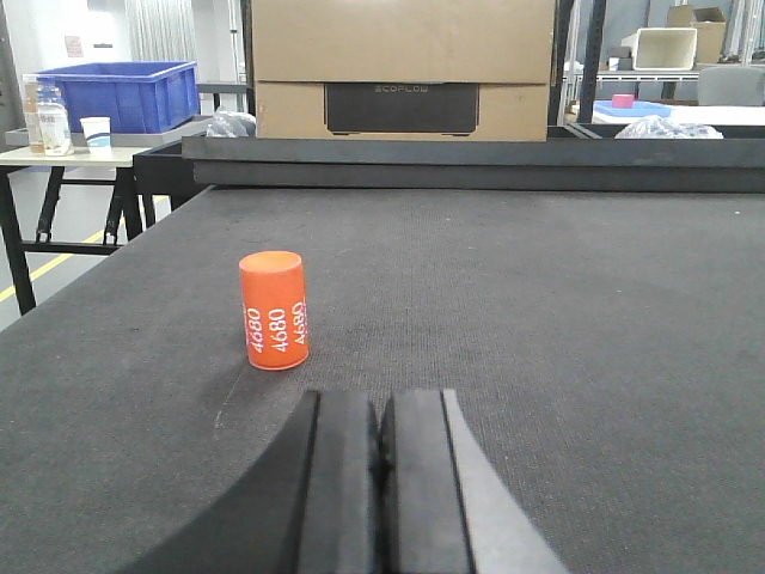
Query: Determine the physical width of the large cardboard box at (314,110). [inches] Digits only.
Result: 3.2
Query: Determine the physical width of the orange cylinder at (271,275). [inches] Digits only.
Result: 1.7
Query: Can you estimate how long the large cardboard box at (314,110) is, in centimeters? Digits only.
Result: 45.8
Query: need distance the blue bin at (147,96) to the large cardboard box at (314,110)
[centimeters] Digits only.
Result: 74.1
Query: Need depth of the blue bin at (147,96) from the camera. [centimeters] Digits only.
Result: 146.8
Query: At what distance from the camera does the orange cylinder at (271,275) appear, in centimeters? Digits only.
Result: 40.1
